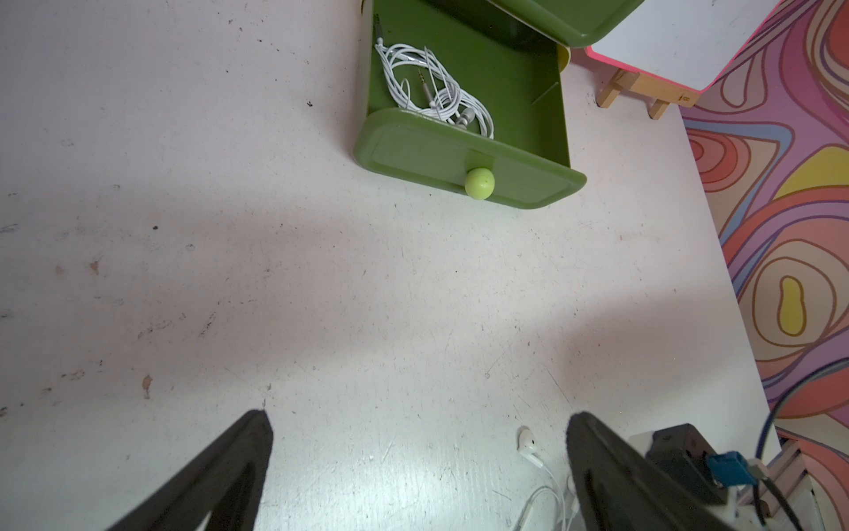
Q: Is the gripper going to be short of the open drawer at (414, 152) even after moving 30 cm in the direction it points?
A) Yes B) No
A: B
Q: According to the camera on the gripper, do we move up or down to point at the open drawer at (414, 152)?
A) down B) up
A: B
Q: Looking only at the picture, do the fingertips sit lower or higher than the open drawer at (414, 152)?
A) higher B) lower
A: B
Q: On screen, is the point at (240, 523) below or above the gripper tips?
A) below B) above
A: A
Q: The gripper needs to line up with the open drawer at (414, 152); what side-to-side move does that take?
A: Left 0.8 cm
